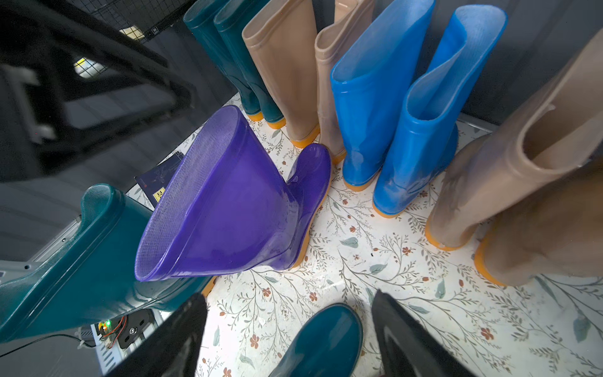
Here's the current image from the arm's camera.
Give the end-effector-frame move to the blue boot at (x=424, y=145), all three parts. 12.1 centimetres to the right, then 3.1 centimetres up, then 12.8 centimetres forward
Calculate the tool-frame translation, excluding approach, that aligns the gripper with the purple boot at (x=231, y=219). 6.0 centimetres to the left, then 3.1 centimetres down
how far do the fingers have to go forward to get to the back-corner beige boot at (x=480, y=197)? 11.6 centimetres
